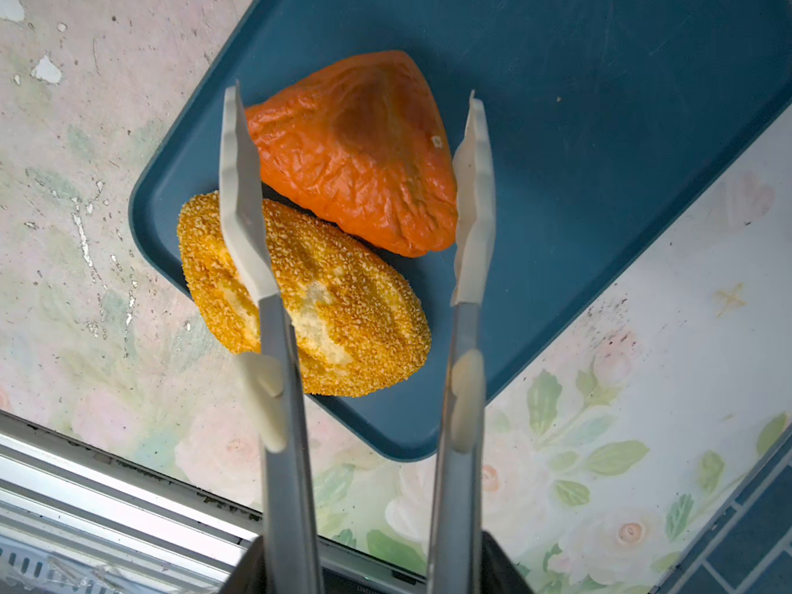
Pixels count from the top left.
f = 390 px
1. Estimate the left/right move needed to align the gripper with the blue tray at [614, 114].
157 mm right.
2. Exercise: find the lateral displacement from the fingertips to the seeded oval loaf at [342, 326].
11 mm left.
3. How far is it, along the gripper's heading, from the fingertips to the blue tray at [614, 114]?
Around 212 mm.
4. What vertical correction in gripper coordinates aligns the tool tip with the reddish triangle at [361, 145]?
75 mm up.
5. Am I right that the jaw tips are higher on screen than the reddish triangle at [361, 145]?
No.
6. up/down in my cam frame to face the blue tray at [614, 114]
Up.
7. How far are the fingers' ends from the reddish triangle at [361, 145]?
Around 177 mm.
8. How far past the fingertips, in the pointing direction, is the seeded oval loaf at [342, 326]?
Around 138 mm.
